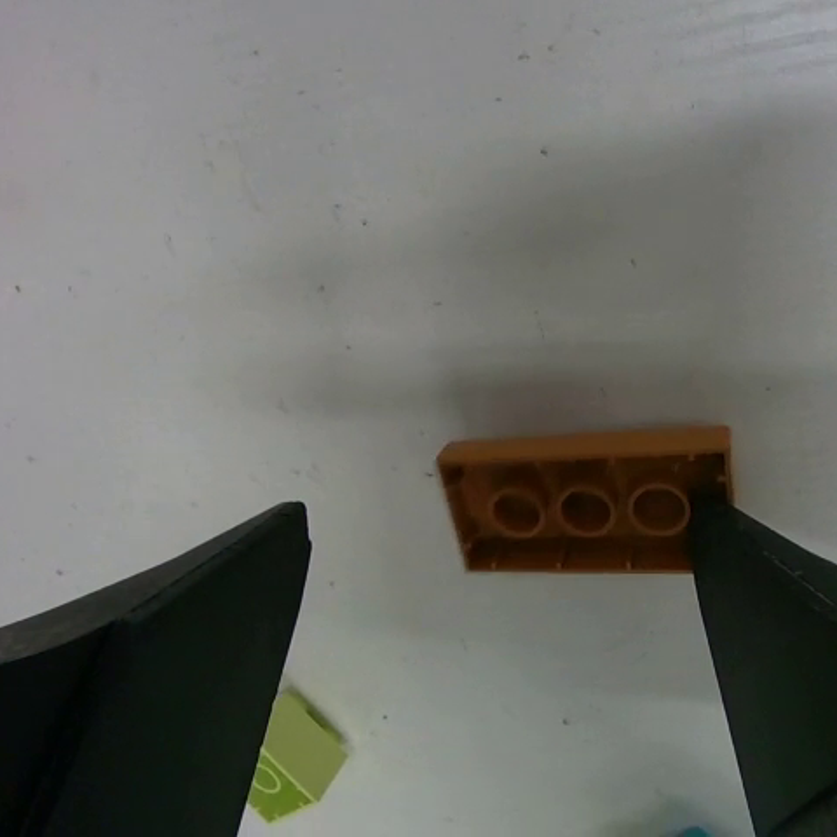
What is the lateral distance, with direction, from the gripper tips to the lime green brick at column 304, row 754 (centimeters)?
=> 6.7 centimeters left or so.
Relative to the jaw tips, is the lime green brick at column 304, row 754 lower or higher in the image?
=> The lime green brick at column 304, row 754 is lower in the image.
